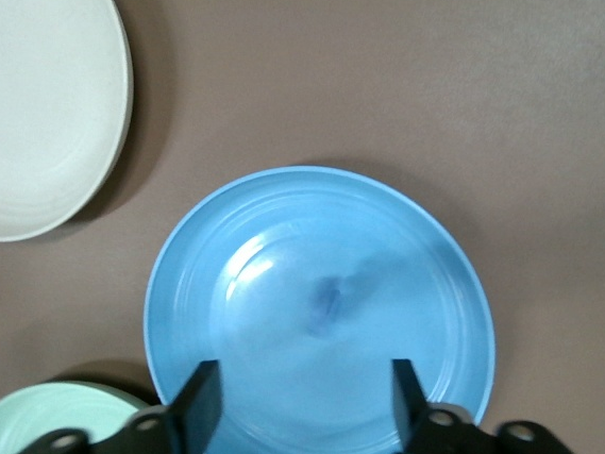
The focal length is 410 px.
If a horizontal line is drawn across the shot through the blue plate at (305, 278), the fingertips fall below it.
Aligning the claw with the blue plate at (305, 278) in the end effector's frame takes 0.4 cm left and 2.2 cm up.
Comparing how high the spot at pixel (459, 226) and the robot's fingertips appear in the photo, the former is higher.
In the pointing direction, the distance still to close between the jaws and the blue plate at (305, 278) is 6.8 cm.
